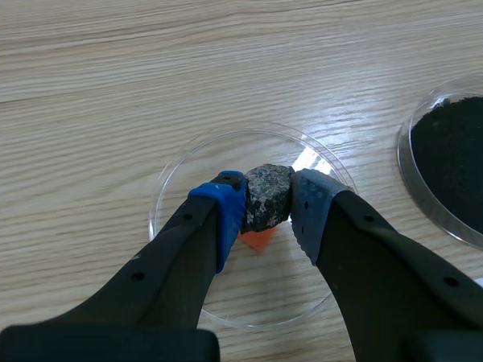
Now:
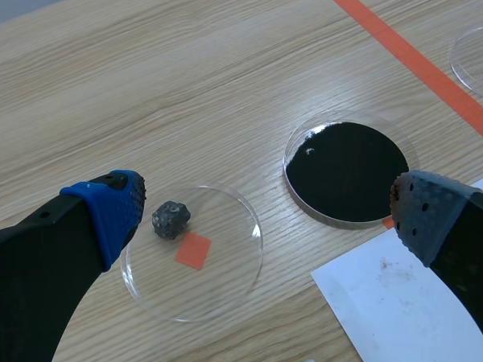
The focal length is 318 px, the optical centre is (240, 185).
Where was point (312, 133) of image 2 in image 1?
[446, 102]
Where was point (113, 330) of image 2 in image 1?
hidden
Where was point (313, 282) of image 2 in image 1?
hidden
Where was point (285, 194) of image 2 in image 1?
[394, 174]
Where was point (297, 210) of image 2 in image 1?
[405, 200]
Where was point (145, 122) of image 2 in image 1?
[215, 25]
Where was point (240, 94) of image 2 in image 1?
[352, 23]
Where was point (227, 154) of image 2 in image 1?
[321, 98]
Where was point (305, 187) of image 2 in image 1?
[427, 173]
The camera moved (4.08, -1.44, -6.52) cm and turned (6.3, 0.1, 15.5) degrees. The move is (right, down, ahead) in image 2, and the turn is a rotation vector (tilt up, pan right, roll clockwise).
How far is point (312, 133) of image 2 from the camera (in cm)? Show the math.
In image 1: (446, 102)
Lens distortion: small
Corrected for the turn = (446, 102) rotated by (-6.3, -0.1, -15.5) degrees = (415, 88)
Shift in x = 415 − 312 = 103 px
Pixels from centre = 415 − 240 = 175 px
Depth = (focal length × move right − pixels from centre × move ahead) ÷ shift = (318 × 4.08 − 175 × (-6.52)) ÷ 103 = (1297.44 − (-1141)) ÷ 103 = 2438.44 ÷ 103 = 23.7 cm
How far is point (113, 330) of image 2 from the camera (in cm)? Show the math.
In image 1: hidden, so can't triangulate
Depth ≈ 18.7 cm
